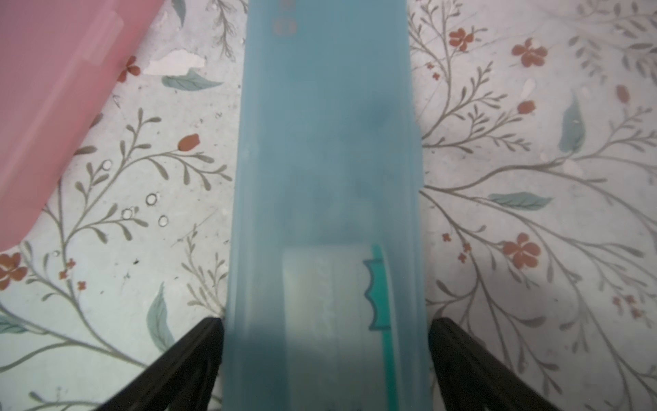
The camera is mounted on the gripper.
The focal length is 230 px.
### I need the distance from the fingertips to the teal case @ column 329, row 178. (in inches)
2.5 inches

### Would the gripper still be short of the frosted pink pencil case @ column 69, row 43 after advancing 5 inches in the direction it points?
no

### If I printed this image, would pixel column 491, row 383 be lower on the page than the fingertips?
yes

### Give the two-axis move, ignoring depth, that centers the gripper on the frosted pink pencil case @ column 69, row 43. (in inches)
left by 4.9 inches, up by 4.0 inches

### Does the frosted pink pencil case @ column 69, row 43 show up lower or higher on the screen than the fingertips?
higher

